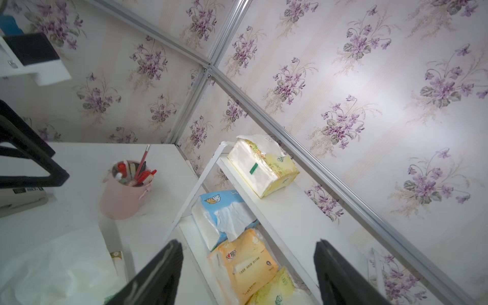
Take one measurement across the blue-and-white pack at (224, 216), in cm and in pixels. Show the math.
True span ~ 11.2 cm
Edges: (213, 192), (235, 239)
Span in the image = sqrt((235 - 213)**2 + (239 - 192)**2) = 52 px
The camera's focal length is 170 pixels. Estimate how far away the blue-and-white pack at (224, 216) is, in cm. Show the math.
Distance from the camera = focal length * true span / span in the image = 170 * 11.2 / 52 = 36.6 cm
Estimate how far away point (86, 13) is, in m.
0.426
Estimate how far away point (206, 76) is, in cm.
72.7
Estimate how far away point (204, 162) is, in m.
0.781
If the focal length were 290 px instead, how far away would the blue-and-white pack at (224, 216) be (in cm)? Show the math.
Distance from the camera = focal length * true span / span in the image = 290 * 11.2 / 52 = 62.5 cm
